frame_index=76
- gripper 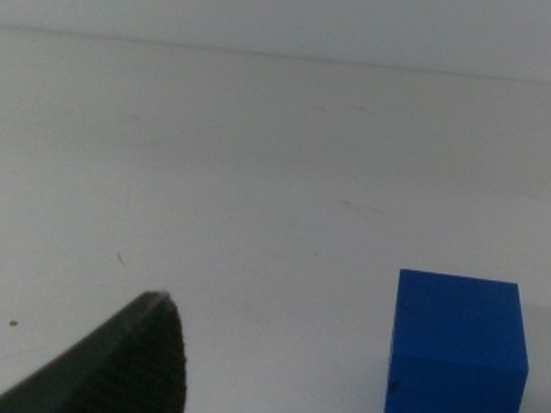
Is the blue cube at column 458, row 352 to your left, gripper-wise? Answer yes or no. No
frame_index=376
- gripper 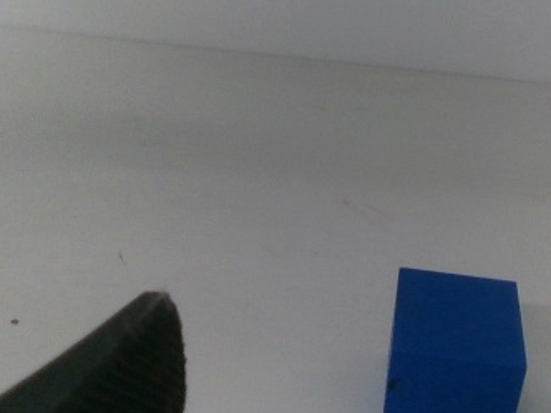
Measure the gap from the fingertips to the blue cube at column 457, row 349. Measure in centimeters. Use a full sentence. Distance from the claw tips to the blue cube at column 457, row 349 is estimated at 15.6 centimetres.
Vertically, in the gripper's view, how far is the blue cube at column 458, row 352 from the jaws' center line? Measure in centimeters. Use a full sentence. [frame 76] Looking through the wrist camera, the vertical separation between the gripper's forward line and the blue cube at column 458, row 352 is 8.9 centimetres down.
